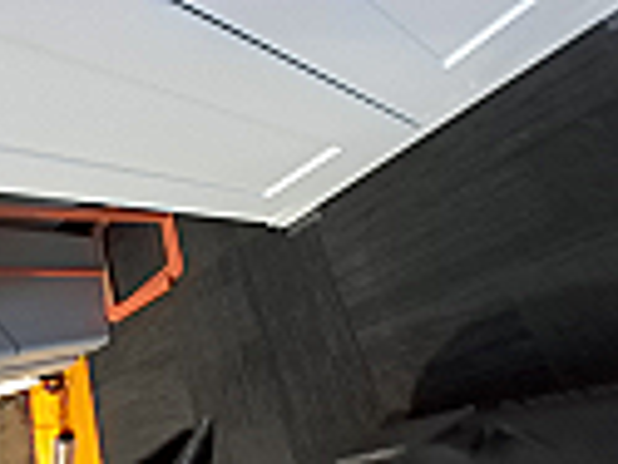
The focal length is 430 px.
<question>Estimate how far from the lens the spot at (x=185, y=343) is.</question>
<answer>50.3 inches</answer>
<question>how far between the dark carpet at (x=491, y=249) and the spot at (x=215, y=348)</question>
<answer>30.5 inches</answer>
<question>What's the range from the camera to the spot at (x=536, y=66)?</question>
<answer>29.6 inches</answer>
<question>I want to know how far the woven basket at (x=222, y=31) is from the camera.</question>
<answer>There isn't a woven basket in this view.</answer>
